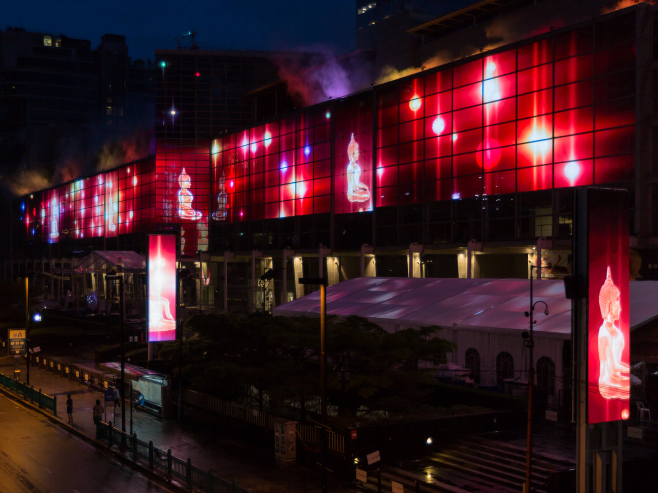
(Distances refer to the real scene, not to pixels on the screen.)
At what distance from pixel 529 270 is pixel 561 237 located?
218 inches

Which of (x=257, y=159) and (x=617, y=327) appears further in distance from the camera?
(x=257, y=159)

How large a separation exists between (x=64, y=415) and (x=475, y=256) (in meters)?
33.5

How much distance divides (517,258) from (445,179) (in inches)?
328

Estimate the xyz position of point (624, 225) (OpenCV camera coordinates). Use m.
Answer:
(7.95, -0.57, 18.90)

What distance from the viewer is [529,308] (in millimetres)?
34514

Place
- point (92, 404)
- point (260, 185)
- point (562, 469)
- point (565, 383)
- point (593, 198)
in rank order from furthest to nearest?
point (260, 185), point (92, 404), point (565, 383), point (562, 469), point (593, 198)

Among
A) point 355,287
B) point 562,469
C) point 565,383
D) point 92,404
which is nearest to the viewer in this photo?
point 562,469

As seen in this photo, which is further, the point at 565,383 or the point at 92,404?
the point at 92,404

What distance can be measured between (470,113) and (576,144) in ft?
30.1

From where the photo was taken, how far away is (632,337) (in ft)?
103

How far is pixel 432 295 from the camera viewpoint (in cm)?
4221

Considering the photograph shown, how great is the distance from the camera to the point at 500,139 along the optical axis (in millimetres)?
49513

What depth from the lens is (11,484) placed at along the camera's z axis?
23.0m

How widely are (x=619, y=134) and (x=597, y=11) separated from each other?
12.2m

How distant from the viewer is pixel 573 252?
18.2m

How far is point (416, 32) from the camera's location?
2563 inches

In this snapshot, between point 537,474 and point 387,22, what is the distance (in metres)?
55.4

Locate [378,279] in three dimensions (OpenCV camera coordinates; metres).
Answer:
(3.68, 2.42, 51.67)

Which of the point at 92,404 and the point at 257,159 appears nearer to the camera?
the point at 92,404

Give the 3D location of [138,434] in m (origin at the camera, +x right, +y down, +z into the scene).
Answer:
(-8.58, 8.44, 30.99)

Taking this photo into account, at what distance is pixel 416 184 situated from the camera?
56.4m

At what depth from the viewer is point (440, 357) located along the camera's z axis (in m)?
27.4
